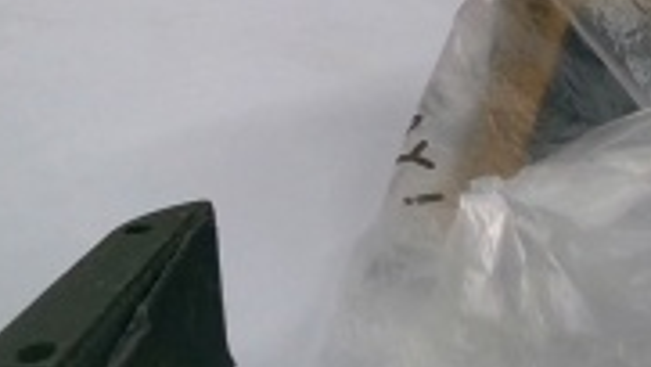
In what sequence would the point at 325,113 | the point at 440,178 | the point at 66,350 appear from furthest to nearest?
the point at 325,113
the point at 440,178
the point at 66,350

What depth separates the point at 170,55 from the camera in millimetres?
412

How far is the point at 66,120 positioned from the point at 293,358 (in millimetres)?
161

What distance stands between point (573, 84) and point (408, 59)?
0.218 meters

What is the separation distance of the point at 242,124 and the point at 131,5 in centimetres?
13.2

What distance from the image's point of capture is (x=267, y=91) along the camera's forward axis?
0.397m

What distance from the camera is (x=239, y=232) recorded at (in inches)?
11.95

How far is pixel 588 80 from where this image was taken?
24.1 centimetres

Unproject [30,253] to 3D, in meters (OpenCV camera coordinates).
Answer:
(-0.098, 0.024, 0.279)

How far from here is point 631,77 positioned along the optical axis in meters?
0.232

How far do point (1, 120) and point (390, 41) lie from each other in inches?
8.83

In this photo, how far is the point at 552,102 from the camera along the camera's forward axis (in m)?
0.251

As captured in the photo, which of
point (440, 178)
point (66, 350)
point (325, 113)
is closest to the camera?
point (66, 350)

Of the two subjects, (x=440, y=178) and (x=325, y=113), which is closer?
(x=440, y=178)

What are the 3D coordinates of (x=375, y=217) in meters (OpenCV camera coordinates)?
(0.020, 0.013, 0.301)

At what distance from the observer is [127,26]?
1.418 feet

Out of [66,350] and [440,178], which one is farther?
[440,178]

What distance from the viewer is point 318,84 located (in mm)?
413

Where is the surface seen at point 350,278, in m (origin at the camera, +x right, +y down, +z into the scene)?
(0.010, 0.034, 0.283)

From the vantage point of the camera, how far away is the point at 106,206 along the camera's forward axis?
30.5cm

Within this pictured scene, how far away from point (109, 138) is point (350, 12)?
20.8 centimetres
